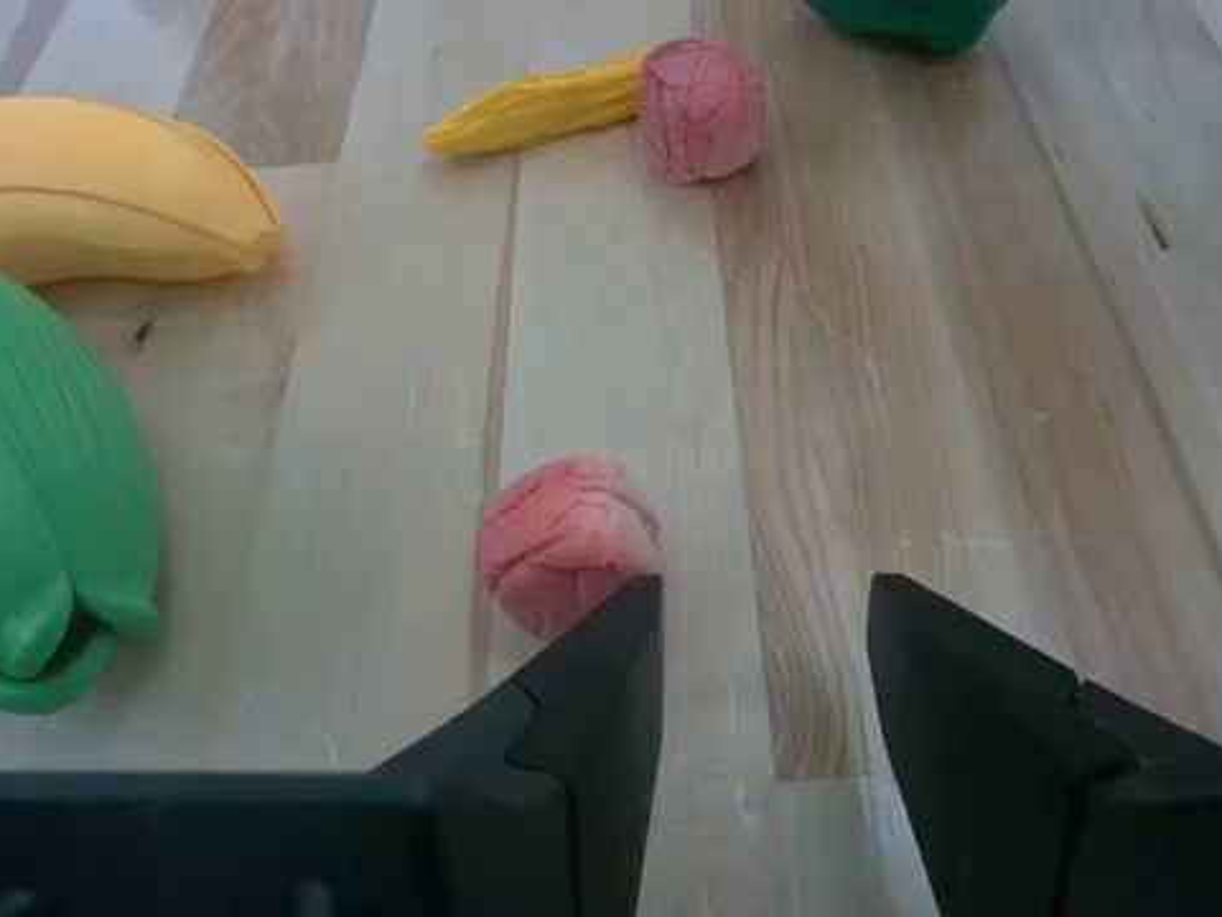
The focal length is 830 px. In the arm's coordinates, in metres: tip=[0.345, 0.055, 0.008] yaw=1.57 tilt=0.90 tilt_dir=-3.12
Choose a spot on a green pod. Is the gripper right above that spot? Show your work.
Green pod: pixel (16, 513)
Spot straight below the gripper: (763, 667)
Error right in the image ≈ -0.103 m
Error up in the image ≈ 0.011 m
Image right, in the arm's axes = (cos(yaw), sin(yaw)) = (cos(1.57), sin(1.57)) = (0.001, 1.000)
Image up, in the arm's axes = (-sin(yaw), cos(yaw)) = (-1.000, 0.001)
Move = error right × image right + error up × image up = -0.103 × (0.001, 1.000) + 0.011 × (-1.000, 0.001) = (-0.011, -0.103) m
Goal = tip + move = (0.345, 0.055) + (-0.011, -0.103) = (0.334, -0.048) m
Length of the move = √((-0.011)² + (-0.103)²) = 0.104 m
Lined up (within 0.02 m)? 0.104 ≥ 0.02, so no
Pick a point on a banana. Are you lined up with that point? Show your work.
Banana: pixel (72, 189)
Spot straight below the gripper: (763, 667)
Error right in the image ≈ -0.128 m
Error up in the image ≈ 0.083 m
Image right, in the arm's axes = (cos(yaw), sin(yaw)) = (cos(1.57), sin(1.57)) = (0.001, 1.000)
Image up, in the arm's axes = (-sin(yaw), cos(yaw)) = (-1.000, 0.001)
Move = error right × image right + error up × image up = -0.128 × (0.001, 1.000) + 0.083 × (-1.000, 0.001) = (-0.083, -0.128) m
Goal = tip + move = (0.345, 0.055) + (-0.083, -0.128) = (0.262, -0.073) m
Length of the move = √((-0.083)² + (-0.128)²) = 0.153 m
Lined up (within 0.02 m)? 0.153 ≥ 0.02, so no
